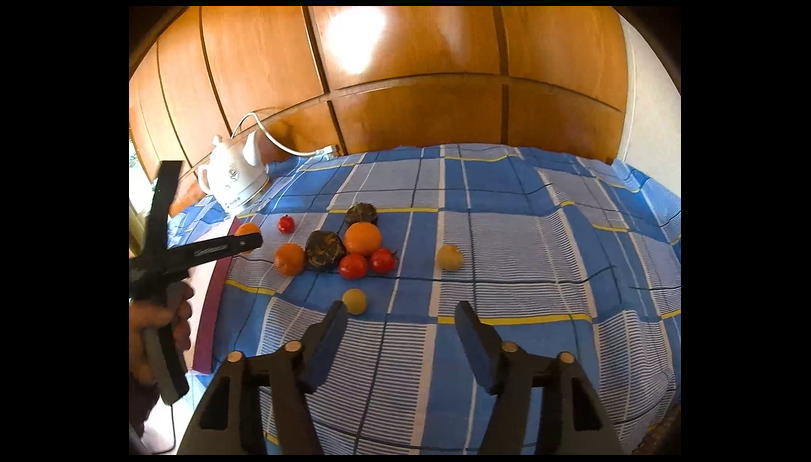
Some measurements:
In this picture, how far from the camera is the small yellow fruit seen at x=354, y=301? Approximately 18.6cm
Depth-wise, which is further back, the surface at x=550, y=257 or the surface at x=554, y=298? The surface at x=550, y=257
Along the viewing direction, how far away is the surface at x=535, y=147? Approximately 39.4cm
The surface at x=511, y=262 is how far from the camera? Approximately 20.7cm
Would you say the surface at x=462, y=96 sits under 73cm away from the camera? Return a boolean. True
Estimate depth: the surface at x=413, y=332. Approximately 17.1cm
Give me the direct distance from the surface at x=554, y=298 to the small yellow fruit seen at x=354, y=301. Approximately 19.4cm
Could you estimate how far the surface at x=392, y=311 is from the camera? Approximately 19.0cm
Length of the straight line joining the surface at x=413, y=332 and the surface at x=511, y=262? Approximately 12.7cm
